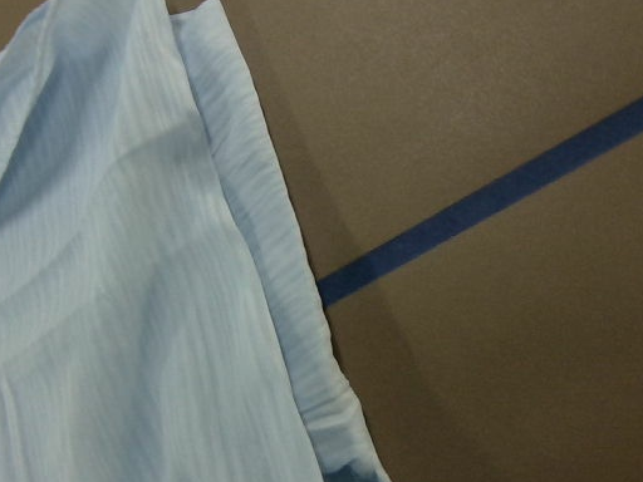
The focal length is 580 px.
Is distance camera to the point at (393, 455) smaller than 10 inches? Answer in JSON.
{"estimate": true}
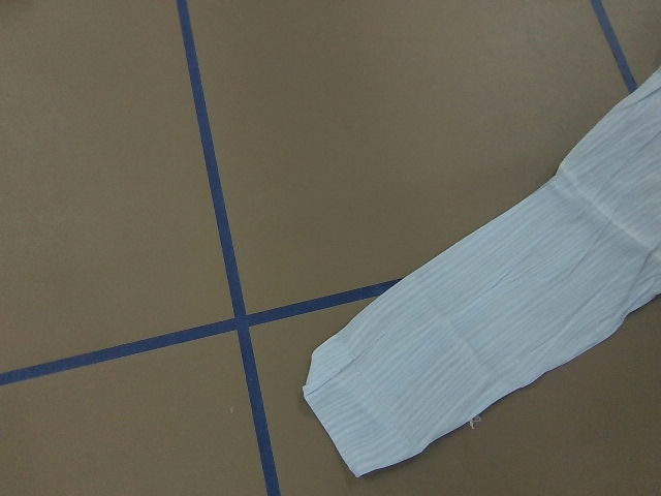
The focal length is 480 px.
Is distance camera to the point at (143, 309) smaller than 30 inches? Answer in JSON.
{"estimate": true}
